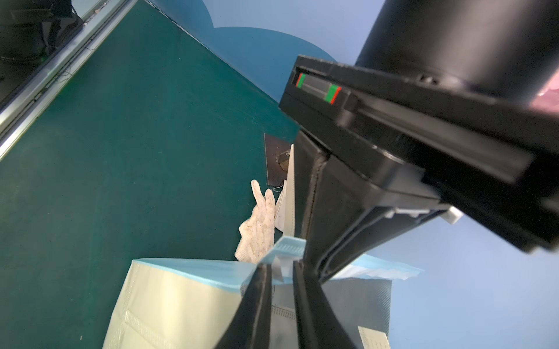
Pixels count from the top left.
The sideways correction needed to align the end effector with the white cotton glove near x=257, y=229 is fifty-one millimetres left.
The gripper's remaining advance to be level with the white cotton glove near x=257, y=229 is two hundred sixty-nine millimetres.
